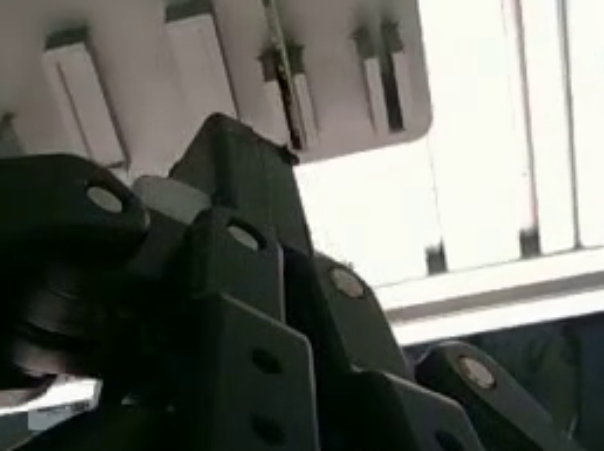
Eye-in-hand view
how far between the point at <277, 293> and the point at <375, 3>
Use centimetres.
24.5 cm
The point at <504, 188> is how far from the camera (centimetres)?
39.9 cm
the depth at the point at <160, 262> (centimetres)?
11.7 cm
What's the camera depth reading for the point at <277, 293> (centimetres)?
11.7 cm
